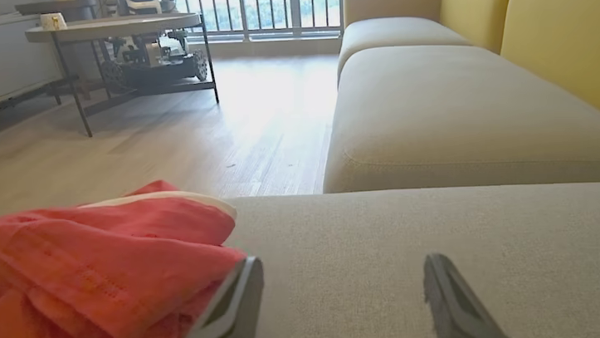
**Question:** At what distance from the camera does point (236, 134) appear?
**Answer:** 75.9 inches.

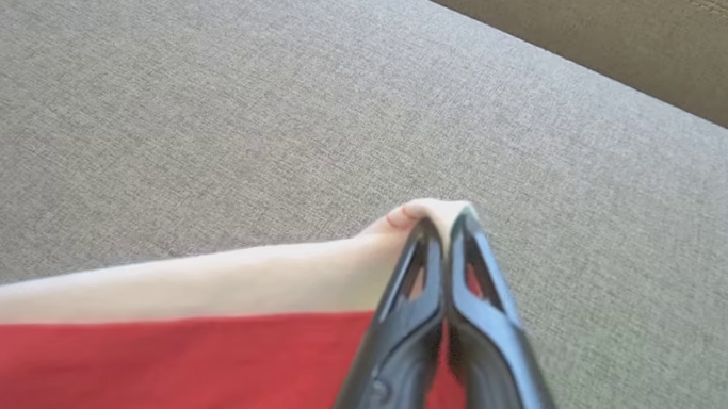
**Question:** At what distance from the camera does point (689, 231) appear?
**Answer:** 7.2 inches.

